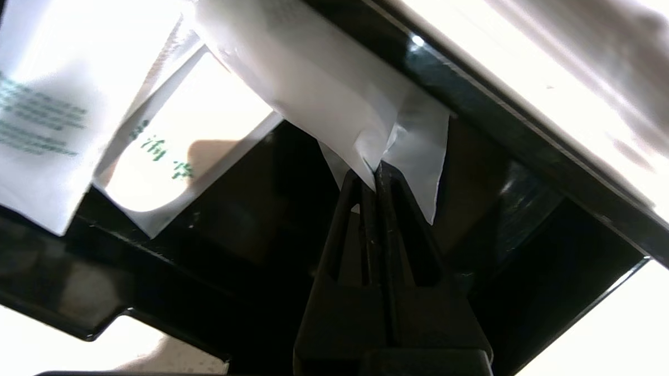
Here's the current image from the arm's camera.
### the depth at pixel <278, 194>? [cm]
14.2 centimetres, roughly.

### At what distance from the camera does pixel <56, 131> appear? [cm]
About 9.3 centimetres.

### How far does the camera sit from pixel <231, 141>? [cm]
12.8 centimetres or so.

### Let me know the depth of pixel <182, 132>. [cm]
Looks like 12.5 centimetres.

